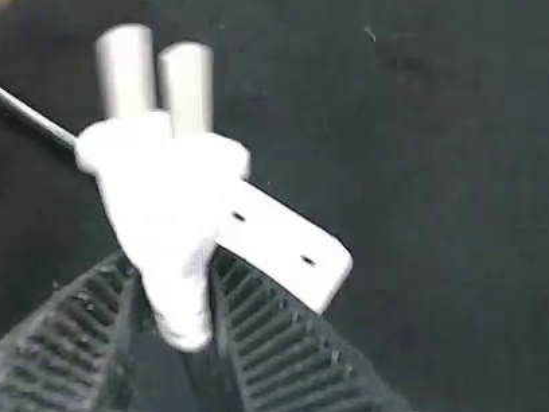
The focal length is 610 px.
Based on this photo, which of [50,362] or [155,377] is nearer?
[50,362]

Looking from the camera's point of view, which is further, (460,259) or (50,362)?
(460,259)

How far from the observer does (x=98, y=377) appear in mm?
86

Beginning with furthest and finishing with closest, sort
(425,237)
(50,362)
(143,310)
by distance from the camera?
1. (425,237)
2. (143,310)
3. (50,362)

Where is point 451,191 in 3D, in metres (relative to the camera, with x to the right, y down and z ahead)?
(0.053, -0.004, 0.192)

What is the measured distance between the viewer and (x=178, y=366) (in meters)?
0.173

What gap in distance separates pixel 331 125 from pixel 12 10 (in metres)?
0.100

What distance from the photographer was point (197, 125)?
10.8 cm

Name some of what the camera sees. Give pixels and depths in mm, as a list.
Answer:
- white two-prong plug (159, 182): 104 mm

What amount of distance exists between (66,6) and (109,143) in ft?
0.304

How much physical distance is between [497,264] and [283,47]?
92 mm

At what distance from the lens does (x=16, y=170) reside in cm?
16.8

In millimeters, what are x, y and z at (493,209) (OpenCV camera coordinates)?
(66, 1, 194)

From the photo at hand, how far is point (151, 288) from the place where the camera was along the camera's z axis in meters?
0.114

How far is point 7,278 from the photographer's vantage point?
166mm

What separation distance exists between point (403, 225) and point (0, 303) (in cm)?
11.9

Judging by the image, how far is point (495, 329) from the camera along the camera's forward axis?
0.630 ft

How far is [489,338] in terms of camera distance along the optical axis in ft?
0.628
